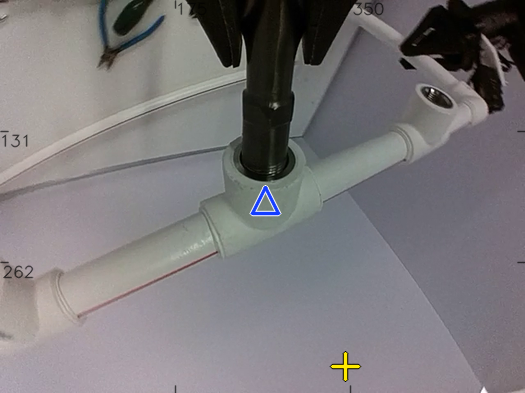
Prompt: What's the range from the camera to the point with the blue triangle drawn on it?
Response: 4.7 inches

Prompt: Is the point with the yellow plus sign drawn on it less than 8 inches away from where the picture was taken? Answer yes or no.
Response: no

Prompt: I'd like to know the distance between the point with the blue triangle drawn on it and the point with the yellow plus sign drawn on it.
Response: 19.0 inches

